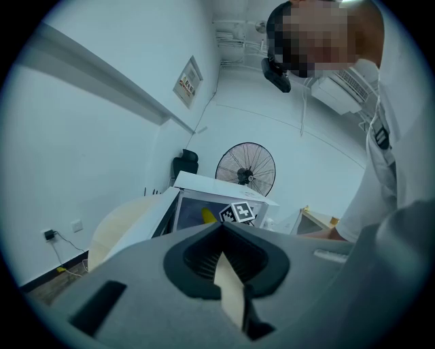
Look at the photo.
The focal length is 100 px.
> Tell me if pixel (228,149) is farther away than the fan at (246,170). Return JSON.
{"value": true}
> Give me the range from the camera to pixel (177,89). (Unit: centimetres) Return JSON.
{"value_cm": 90.4}
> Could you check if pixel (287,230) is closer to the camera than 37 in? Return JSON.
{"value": false}
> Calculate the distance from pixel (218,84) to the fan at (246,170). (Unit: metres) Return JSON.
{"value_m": 1.759}
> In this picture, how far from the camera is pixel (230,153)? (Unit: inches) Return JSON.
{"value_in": 41.6}
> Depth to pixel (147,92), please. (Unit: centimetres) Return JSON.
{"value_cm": 58.8}
